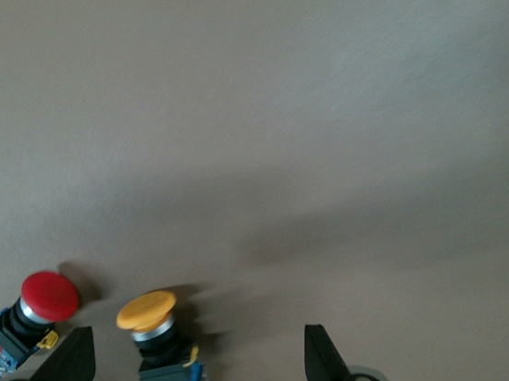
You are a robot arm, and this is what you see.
[request] Work out how long the orange-yellow cap is. (in cm) Roughly is fine.
[reply] 4
[request] Can you tell how far the orange-yellow cap is from the camera, in cm? Roughly is fine.
[reply] 22
